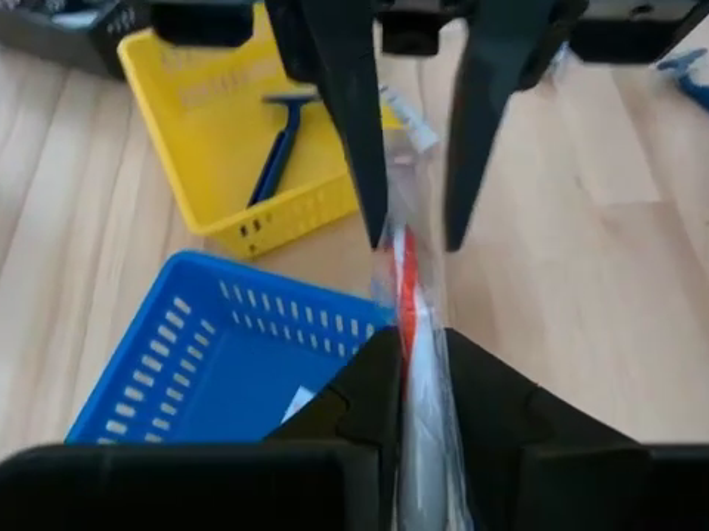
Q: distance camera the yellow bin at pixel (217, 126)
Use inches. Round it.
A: 13 inches
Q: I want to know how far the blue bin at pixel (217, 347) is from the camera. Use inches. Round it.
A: 10 inches
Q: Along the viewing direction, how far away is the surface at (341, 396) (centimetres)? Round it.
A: 7 centimetres
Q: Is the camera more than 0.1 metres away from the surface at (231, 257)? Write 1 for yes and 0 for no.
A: 1
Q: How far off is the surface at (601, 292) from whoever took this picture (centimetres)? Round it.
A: 25 centimetres
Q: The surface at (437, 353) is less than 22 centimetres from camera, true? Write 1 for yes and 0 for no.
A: 1
